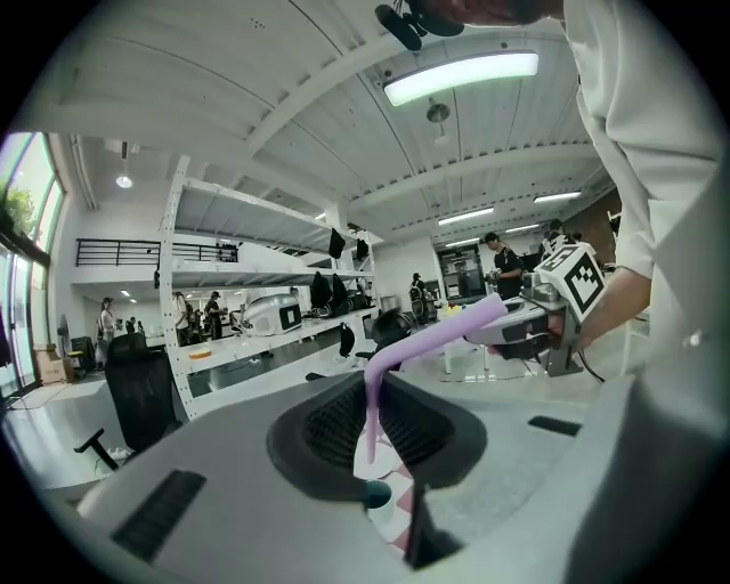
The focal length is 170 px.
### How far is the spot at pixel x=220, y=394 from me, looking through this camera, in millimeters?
857 millimeters.

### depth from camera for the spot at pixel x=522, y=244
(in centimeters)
466.5 centimeters.

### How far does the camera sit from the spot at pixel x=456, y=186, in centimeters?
271.2 centimeters.

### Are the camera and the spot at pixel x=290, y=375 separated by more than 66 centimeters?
Yes.

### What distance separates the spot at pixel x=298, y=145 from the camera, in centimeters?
144.9 centimeters.

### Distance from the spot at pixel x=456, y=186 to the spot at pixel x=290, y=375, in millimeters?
3773 millimeters.

